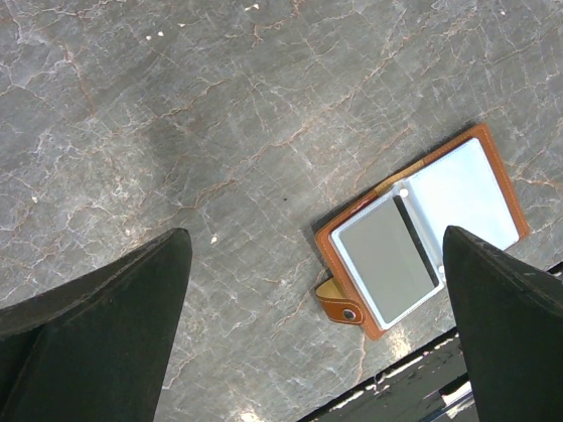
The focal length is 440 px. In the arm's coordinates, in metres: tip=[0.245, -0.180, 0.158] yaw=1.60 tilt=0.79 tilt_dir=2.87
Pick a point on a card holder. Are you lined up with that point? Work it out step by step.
Card holder: pixel (339, 298)
Where the gripper would land if lowered vertically: (251, 181)
Offset right in the image ≈ 0.060 m
Offset up in the image ≈ -0.088 m
Image right, in the arm's axes = (cos(yaw), sin(yaw)) = (cos(1.60), sin(1.60)) = (-0.029, 1.000)
Image up, in the arm's axes = (-sin(yaw), cos(yaw)) = (-1.000, -0.029)
Move = offset right × image right + offset up × image up = 0.060 × (-0.029, 1.000) + (-0.088) × (-1.000, -0.029) = (0.086, 0.063) m
New position = tip + move = (0.245, -0.180) + (0.086, 0.063) = (0.331, -0.117) m
Length of the move = √(0.086² + 0.063²) = 0.107 m
Lined up (within 0.02 m)? 0.107 ≥ 0.02, so no
